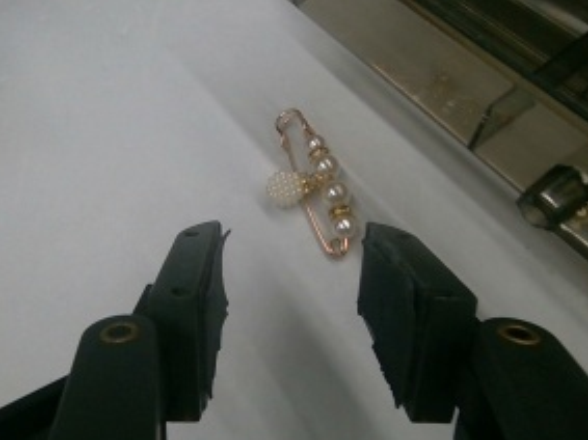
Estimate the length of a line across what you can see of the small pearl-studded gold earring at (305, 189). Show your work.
True size ≈ 2.2 cm
Endpoints: (285, 207), (338, 163)
Size in the image = √((338 − 285)² + (207 − 163)²) = 69 px
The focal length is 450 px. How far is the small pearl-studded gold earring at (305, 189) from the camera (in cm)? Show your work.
Depth = focal length × true size / size in the image = 450 × 2.2 / 69 = 14.3 cm
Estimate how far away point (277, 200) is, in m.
0.147
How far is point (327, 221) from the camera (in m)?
0.147
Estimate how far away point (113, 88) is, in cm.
18.0
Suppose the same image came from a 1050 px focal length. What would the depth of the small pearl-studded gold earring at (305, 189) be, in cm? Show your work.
Depth = focal length × true size / size in the image = 1050 × 2.2 / 69 = 33.5 cm
